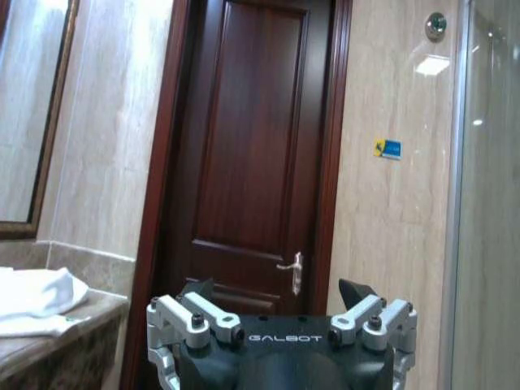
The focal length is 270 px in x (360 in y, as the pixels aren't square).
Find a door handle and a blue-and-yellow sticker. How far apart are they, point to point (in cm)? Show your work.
Door handle: at (296, 267), depth ≈ 121.7 cm
Blue-and-yellow sticker: at (385, 148), depth ≈ 119.0 cm
Gap across the image ≈ 56.8 cm
Depth gap = 121.7 - 119.0 = 2.7 cm
Total distance = √(gap across the image² + depth gap²) = √(56.8² + 2.7²) = 56.9 cm
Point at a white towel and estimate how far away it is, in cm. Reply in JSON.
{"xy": [35, 296], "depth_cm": 77.7}
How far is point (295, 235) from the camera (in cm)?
124.7
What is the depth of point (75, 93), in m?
1.191
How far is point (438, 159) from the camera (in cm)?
118.5
